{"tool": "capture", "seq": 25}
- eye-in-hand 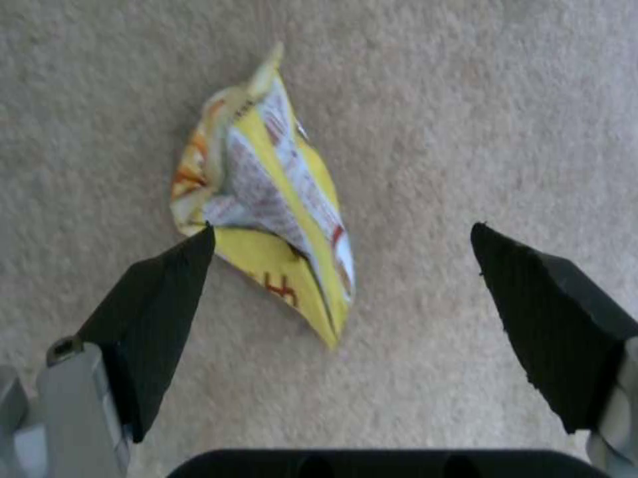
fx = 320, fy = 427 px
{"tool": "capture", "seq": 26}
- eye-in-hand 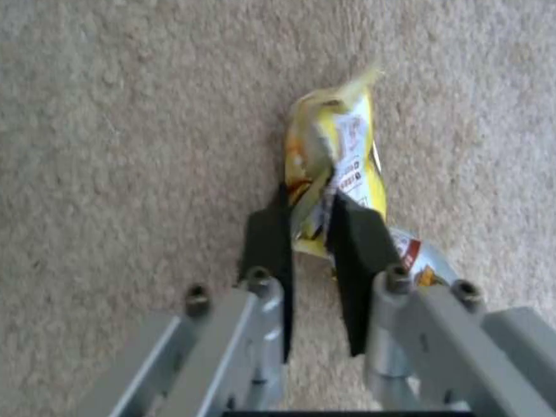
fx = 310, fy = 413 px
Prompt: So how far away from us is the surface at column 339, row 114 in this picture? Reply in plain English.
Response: I'd say 11.7 cm.

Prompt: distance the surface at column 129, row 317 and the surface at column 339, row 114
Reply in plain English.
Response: My estimate is 9.2 cm.

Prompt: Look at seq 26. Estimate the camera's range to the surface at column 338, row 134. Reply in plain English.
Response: Depth: 11.7 cm.

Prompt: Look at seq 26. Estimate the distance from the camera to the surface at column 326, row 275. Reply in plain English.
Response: Somewhere near 12.8 cm.

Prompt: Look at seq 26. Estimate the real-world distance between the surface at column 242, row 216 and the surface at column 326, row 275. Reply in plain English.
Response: Estimated: 4.1 cm.

